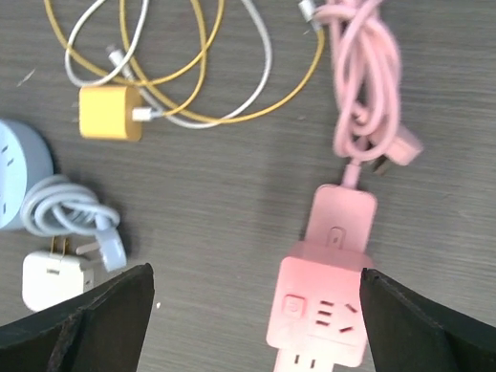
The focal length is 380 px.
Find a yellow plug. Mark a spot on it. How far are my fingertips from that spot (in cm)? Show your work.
Where the fingertips would meet: pixel (254, 274), depth ≈ 14.9 cm
Yellow plug: pixel (105, 105), depth ≈ 29.6 cm
Forward = object depth − fingertip depth = 29.6 − 14.9 = 14.7 cm
Right of the fingertips ≈ -12.1 cm
Down from the fingertips ≈ -11.6 cm
Distance = √(forward² + right² + down²) = √(14.7² + (-12.1)² + (-11.6)²) = 22.3 cm
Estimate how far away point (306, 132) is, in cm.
29.4
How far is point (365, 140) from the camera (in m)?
0.27
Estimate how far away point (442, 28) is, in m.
0.27
